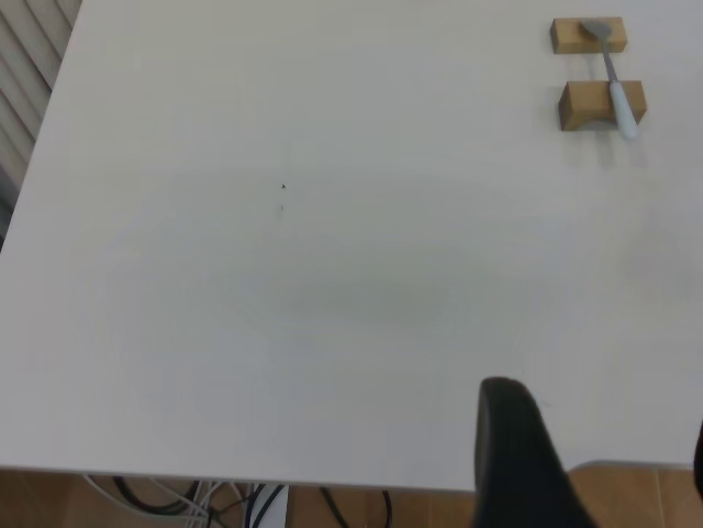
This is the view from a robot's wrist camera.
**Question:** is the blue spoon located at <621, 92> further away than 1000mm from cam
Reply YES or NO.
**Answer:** NO

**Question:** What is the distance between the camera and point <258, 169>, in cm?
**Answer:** about 55.3cm

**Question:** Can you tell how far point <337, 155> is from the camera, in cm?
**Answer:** about 55.8cm

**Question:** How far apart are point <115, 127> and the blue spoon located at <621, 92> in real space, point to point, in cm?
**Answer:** about 41.4cm

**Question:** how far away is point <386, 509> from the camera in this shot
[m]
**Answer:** about 1.181m

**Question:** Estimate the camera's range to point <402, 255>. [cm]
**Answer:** about 51.6cm

